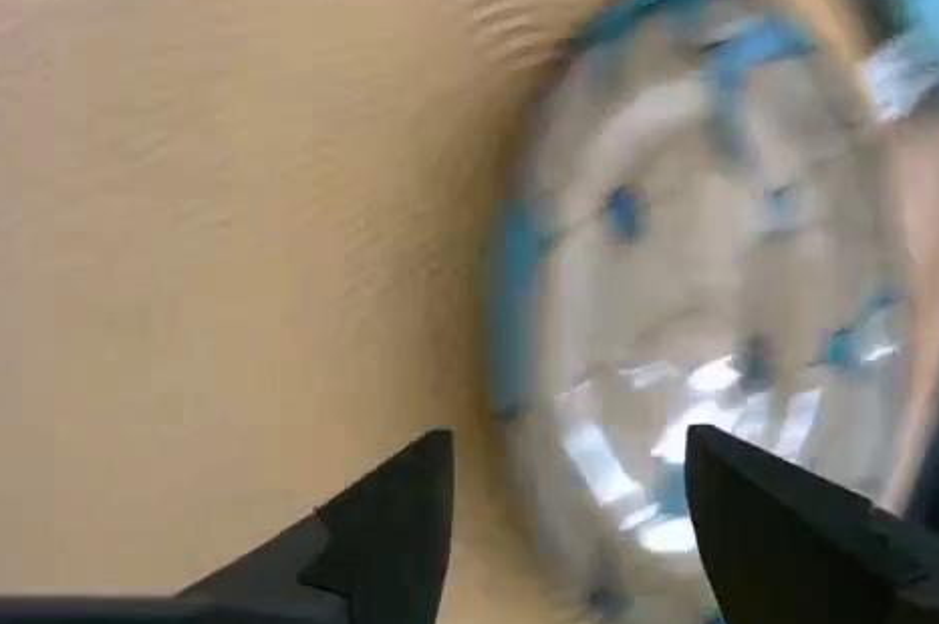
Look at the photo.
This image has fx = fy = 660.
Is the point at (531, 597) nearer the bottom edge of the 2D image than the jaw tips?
Yes.
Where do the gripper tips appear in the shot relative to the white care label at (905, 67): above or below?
Below.
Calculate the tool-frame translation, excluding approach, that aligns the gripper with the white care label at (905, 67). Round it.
19cm right, 8cm up.
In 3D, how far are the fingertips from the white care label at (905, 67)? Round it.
~34cm.
